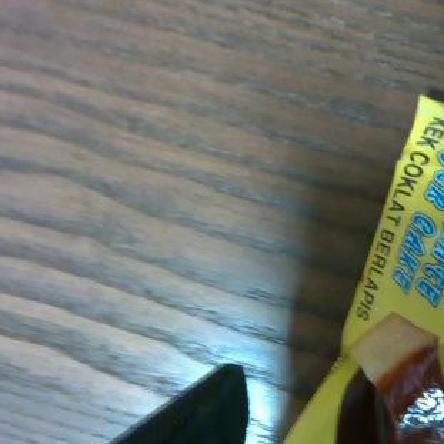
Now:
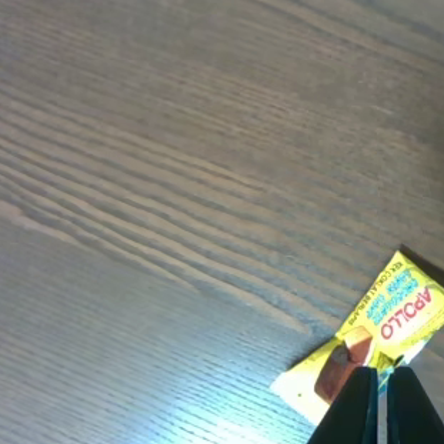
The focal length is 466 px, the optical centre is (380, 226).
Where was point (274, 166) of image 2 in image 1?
[52, 28]
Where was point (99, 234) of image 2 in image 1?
out of view
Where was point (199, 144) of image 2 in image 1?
out of view
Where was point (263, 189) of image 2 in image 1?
[32, 88]
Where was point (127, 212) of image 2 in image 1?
out of view
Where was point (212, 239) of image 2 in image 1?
out of view
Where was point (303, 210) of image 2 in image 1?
[136, 128]
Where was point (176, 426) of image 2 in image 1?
out of view
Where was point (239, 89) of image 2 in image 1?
out of view
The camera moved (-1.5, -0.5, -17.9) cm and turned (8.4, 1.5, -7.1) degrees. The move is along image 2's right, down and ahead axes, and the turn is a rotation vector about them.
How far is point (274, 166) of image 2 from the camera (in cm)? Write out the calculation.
Same point in image 1: (52, 28)
Lens distortion: too large to triangulate
Depth ≈ 30.6 cm
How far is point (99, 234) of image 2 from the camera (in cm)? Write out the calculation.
Same point in image 1: out of view, so can't triangulate
Depth ≈ 29.6 cm
